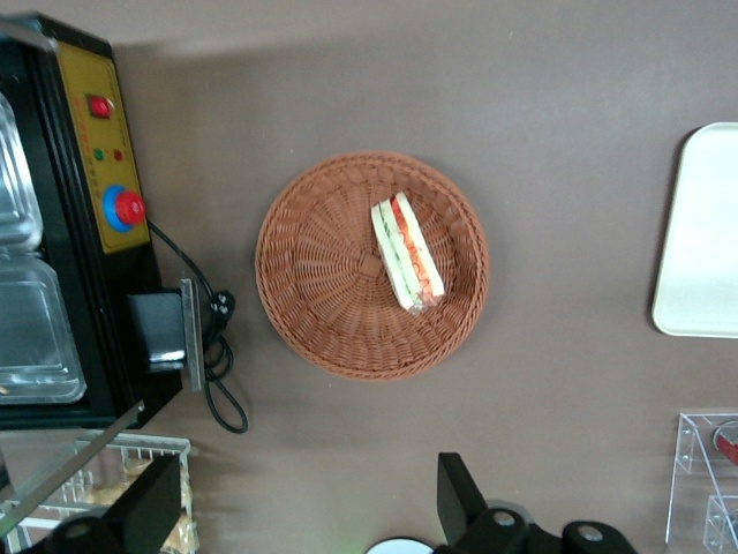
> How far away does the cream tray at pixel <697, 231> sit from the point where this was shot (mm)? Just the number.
551
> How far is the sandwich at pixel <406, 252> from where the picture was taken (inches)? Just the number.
20.0
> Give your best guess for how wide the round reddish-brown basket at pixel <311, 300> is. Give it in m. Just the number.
0.292
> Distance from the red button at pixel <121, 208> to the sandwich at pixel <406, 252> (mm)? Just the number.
348
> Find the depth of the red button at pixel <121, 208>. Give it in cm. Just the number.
53.9
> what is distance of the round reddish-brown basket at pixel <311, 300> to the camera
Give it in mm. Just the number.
610
